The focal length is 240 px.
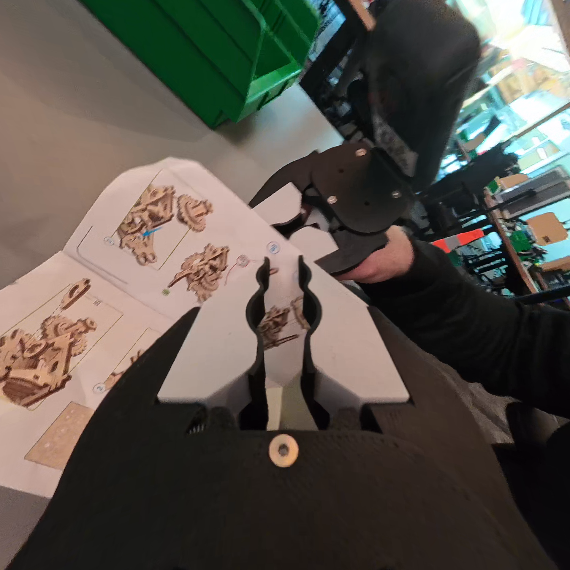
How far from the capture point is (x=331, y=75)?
305.4cm

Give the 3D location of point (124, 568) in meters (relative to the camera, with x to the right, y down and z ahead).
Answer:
(-0.024, 0.043, 0.036)

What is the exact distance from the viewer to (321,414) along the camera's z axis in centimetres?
20.0

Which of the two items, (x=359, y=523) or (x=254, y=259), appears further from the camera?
(x=254, y=259)

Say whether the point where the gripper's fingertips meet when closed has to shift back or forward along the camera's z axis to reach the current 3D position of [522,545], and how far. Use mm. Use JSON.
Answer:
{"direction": "back", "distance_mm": 111}

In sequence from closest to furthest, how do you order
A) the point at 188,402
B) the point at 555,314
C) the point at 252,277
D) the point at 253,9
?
the point at 188,402
the point at 252,277
the point at 253,9
the point at 555,314

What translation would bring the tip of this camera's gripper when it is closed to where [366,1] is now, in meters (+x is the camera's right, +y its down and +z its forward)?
(0.437, -1.506, 1.132)

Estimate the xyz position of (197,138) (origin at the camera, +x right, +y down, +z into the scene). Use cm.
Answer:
(-8.6, -14.4, 23.5)

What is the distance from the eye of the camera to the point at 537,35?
392.2cm

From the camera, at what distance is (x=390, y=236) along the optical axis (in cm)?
20.2

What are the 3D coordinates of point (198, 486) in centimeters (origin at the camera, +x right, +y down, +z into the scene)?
(-1.6, 3.7, 4.4)

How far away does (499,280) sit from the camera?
3.123 metres

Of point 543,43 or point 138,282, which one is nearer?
point 138,282

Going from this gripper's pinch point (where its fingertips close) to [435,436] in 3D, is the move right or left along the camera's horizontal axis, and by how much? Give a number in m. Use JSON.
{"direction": "right", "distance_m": 0.035}

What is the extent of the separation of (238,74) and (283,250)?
0.557ft

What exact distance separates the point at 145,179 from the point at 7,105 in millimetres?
104

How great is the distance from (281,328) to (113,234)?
115 millimetres

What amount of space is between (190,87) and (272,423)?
0.303 metres

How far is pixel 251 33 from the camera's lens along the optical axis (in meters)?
0.180

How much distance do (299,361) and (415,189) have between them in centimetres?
15.1

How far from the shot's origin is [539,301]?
515 mm

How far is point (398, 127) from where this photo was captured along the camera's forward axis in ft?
0.399

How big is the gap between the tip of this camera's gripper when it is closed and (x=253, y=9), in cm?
18.3

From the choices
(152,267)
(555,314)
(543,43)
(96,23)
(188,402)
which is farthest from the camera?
(543,43)

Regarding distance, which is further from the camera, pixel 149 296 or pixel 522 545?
pixel 149 296

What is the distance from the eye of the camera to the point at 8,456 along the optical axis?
0.098 m
